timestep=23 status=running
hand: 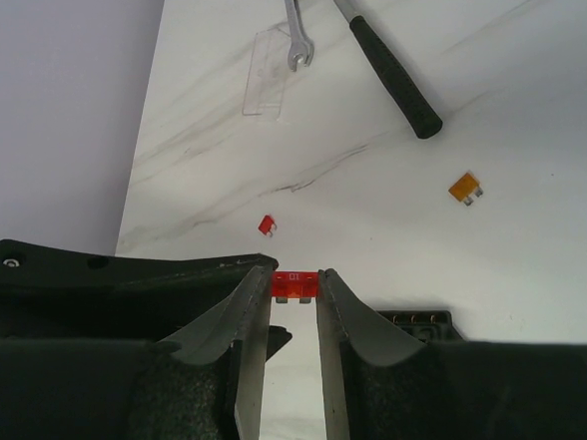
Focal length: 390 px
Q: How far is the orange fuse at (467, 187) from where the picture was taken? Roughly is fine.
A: 281 mm
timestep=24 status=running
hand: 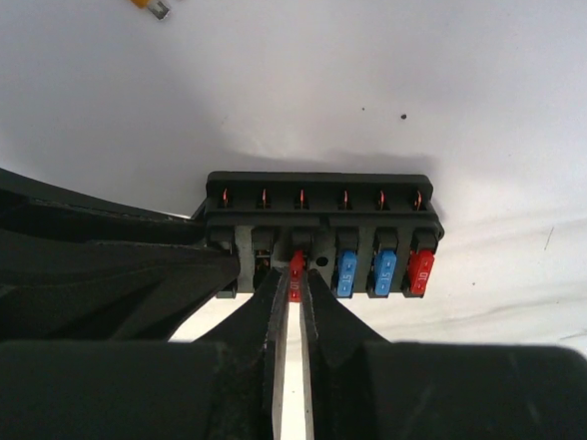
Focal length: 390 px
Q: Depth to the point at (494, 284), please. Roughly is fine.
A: 204 mm
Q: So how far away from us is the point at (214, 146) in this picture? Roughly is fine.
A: 159 mm
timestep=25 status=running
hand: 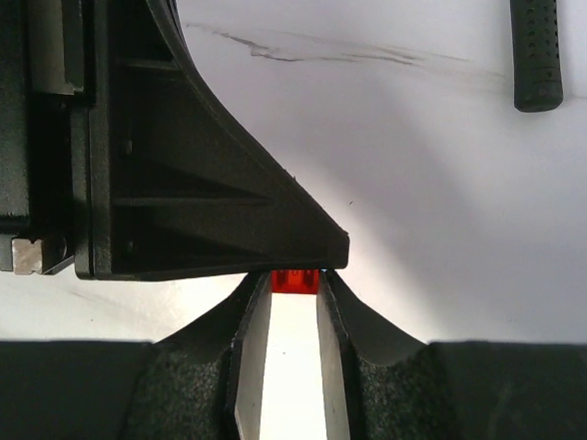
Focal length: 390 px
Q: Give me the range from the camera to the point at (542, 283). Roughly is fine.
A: 184 mm
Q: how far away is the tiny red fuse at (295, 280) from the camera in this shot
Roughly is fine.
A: 144 mm
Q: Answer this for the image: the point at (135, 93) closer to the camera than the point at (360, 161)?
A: yes
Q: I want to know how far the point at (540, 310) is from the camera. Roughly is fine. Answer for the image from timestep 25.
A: 183 mm
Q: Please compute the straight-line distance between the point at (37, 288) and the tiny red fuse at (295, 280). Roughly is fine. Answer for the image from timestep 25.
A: 220 mm
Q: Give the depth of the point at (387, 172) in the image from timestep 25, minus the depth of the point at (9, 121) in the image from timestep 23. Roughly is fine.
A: -352 mm
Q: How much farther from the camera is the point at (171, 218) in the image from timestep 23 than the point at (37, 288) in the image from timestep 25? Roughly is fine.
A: 290 mm
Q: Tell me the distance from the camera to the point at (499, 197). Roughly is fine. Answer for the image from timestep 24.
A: 174 mm
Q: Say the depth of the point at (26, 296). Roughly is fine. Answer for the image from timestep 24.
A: 88 mm
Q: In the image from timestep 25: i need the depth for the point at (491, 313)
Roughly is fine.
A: 190 mm
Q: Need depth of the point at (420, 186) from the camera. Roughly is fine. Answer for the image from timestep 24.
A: 162 mm
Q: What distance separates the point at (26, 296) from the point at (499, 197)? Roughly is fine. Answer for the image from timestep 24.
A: 178 mm
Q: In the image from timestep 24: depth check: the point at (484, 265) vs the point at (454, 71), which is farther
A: the point at (484, 265)
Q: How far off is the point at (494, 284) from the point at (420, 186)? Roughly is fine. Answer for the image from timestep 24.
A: 84 mm
